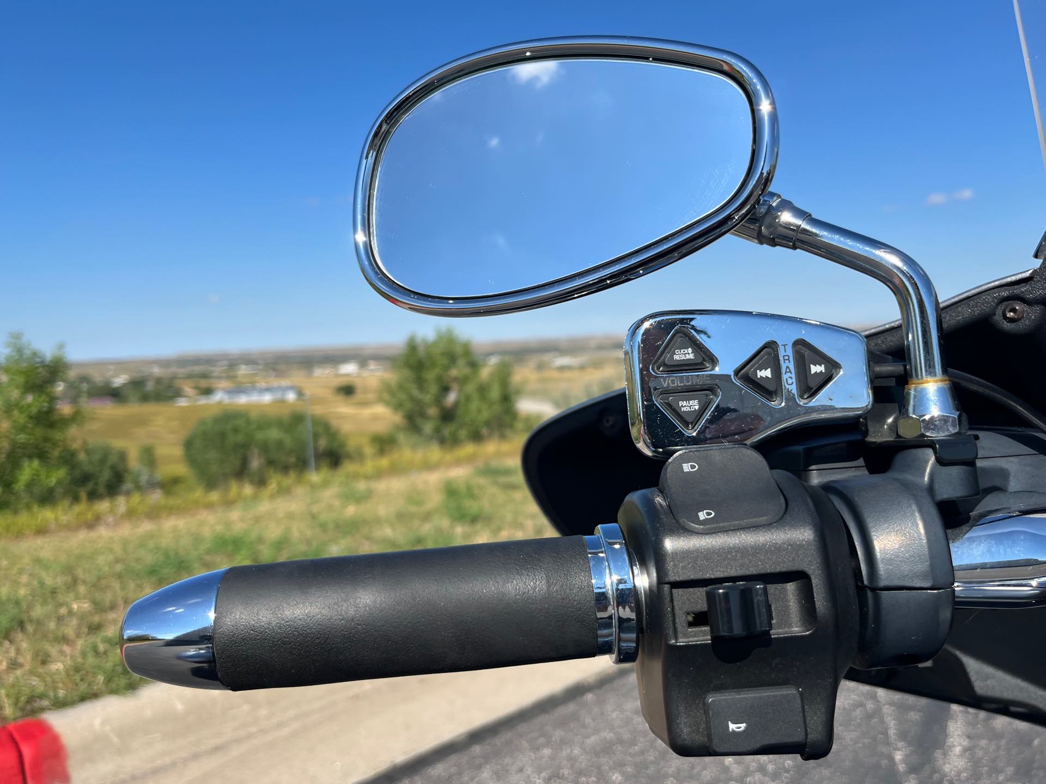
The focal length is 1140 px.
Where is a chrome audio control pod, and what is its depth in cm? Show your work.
Location: (737, 378)
Edge pixels: (627, 384), (867, 369)
Size in the image = √((867 − 627)² + (384 − 369)²) = 240 px
Real size ≈ 7.6 cm
Depth = focal length × real size / size in the image = 1140 × 7.6 / 240 = 36.1 cm
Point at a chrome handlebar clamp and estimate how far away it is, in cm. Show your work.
Location: (613, 594)
Edge pixels: (606, 524), (622, 663)
Size in the image = √((622 − 606)² + (663 − 524)²) = 140 px
Real size ≈ 3.8 cm
Depth = focal length × real size / size in the image = 1140 × 3.8 / 140 = 30.9 cm
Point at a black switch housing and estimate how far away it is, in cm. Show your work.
Location: (739, 603)
Edge pixels: (724, 446), (755, 752)
Size in the image = √((755 − 724)² + (752 − 446)²) = 308 px
Real size ≈ 8.1 cm
Depth = focal length × real size / size in the image = 1140 × 8.1 / 308 = 30.0 cm
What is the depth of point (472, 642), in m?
0.307
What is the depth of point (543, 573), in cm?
31.3
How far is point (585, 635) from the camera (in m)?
0.309
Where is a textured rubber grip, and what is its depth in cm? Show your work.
Location: (405, 612)
Edge pixels: (217, 630), (590, 596)
Size in the image = √((590 − 217)² + (630 − 596)²) = 375 px
Real size ≈ 10.2 cm
Depth = focal length × real size / size in the image = 1140 × 10.2 / 375 = 31.0 cm
